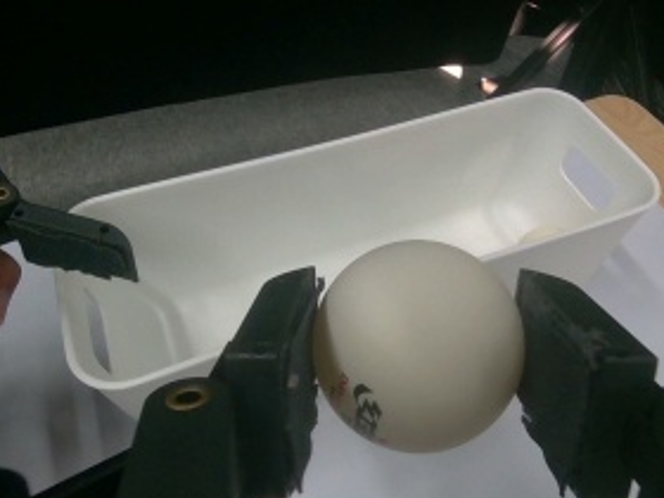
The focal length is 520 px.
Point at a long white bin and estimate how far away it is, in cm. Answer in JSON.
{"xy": [503, 179], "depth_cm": 34.4}
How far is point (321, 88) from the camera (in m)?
1.441
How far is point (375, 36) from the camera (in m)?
1.168
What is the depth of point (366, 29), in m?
1.148
